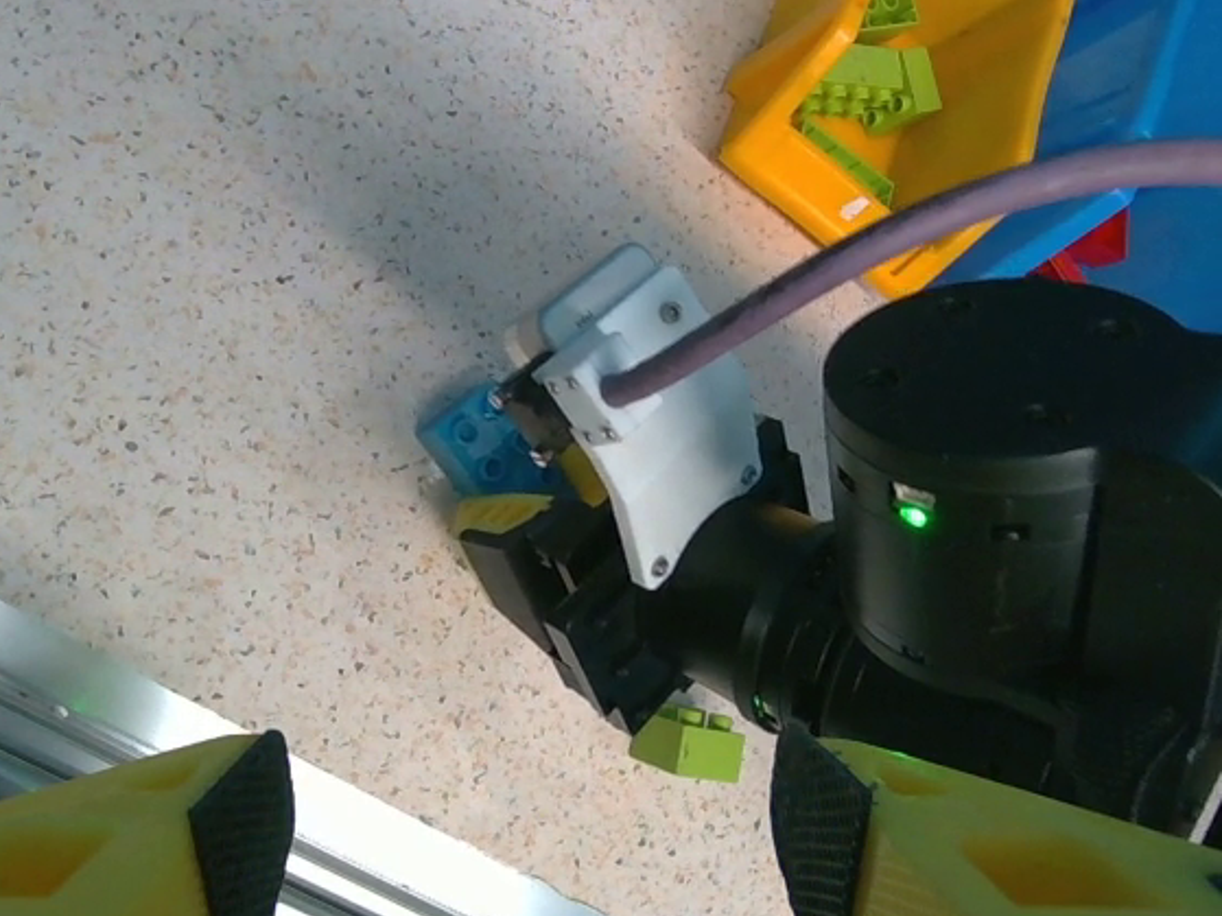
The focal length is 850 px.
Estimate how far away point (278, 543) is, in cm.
28.9
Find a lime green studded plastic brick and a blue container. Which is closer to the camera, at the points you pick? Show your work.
Lime green studded plastic brick: pixel (689, 742), depth ≈ 32.4 cm
Blue container: pixel (1137, 75), depth ≈ 37.6 cm
Compare the depths: 32.4 < 37.6
Closer to the camera: lime green studded plastic brick
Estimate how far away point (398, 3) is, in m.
0.32
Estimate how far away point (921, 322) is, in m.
0.16
